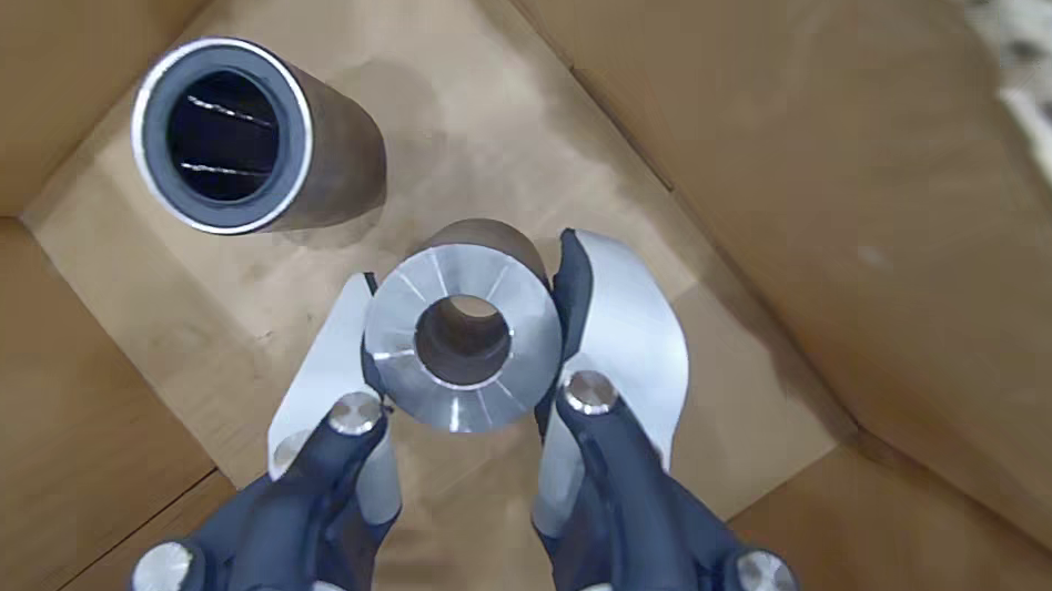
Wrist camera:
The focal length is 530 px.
Query: camera-relative depth of the dark tube versus the steel bushing: closer or farther?
Result: Farther
Query: In image coordinates, must the dark tube move up or down to reach the steel bushing?
Result: Down
Query: Which way does the dark tube need to move, left or right, to be horizontally centred in the photo?
Result: Right
Query: Does the steel bushing come in wider than 8 centimeters? Reply YES or NO.
Result: NO
